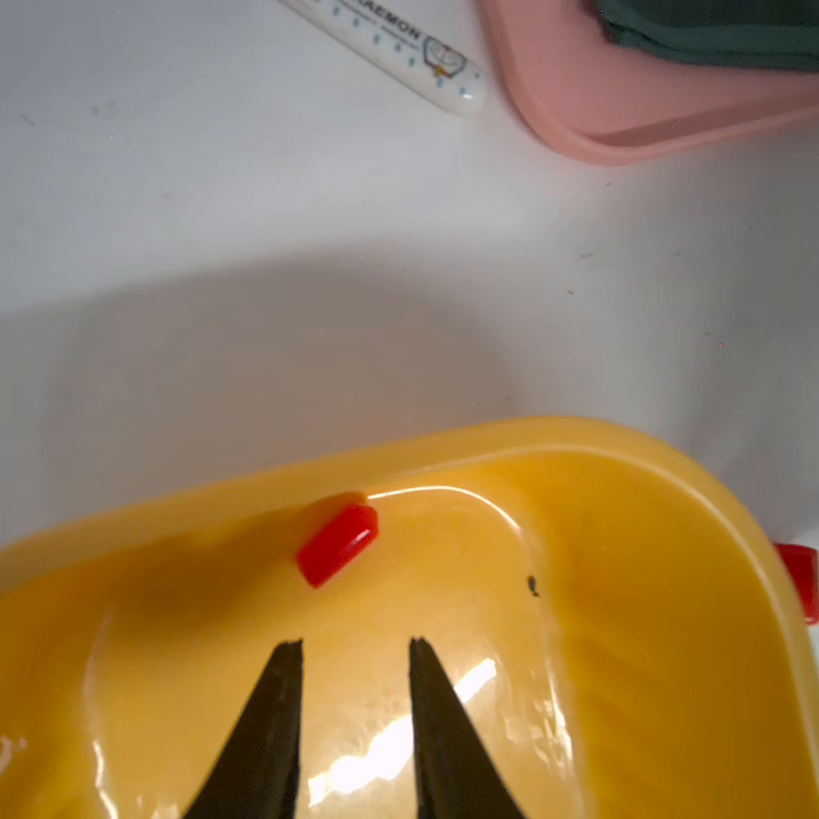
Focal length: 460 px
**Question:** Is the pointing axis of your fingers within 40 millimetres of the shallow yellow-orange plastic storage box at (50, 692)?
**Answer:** nope

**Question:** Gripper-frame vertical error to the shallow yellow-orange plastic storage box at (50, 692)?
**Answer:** You'd move 22 millimetres down.

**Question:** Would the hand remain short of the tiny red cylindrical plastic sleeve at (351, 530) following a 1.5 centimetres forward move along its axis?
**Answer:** yep

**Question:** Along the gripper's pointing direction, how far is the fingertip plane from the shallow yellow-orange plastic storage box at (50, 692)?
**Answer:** Looks like 8 millimetres.

